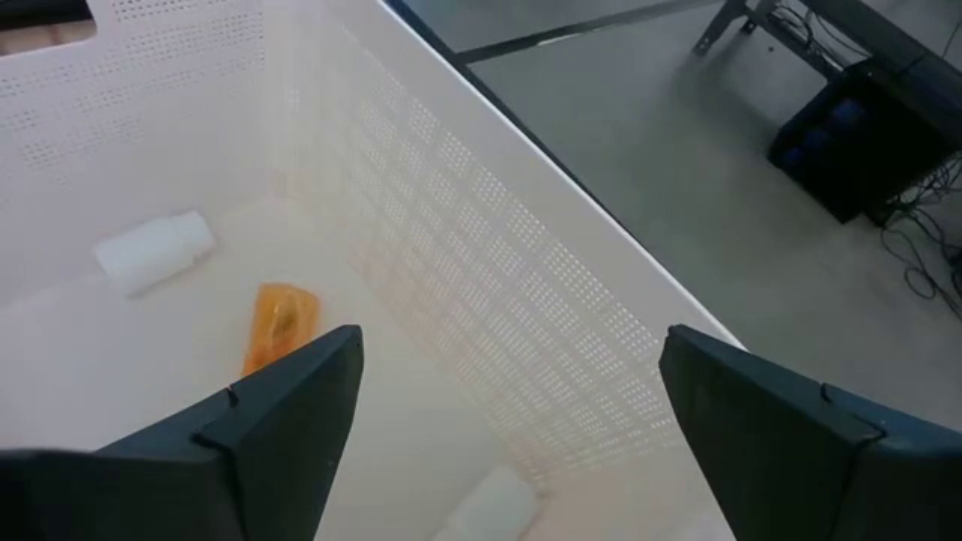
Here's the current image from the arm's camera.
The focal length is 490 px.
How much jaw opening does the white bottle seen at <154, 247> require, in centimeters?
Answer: 4.1
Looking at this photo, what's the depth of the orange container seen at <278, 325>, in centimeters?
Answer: 32.8
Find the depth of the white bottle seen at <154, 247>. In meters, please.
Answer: 0.331
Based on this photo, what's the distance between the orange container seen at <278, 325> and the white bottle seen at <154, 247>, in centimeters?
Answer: 10.2
